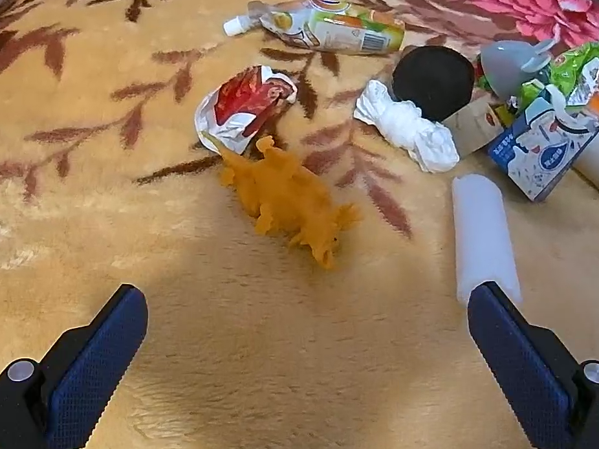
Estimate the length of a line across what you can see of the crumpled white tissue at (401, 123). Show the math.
Actual size ~ 8.8 cm
Edge pixels: (361, 93), (455, 164)
Apparent size = sqrt((455 - 361)**2 + (164 - 93)**2) = 118 px
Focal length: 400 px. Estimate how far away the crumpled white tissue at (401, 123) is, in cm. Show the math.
Depth = focal length * actual size / apparent size = 400 * 8.8 / 118 = 29.8 cm
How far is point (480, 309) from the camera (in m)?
0.101
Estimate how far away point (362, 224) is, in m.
0.227
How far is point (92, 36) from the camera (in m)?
0.327
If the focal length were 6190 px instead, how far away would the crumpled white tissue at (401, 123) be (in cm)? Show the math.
Depth = focal length * actual size / apparent size = 6190 * 8.8 / 118 = 461.6 cm
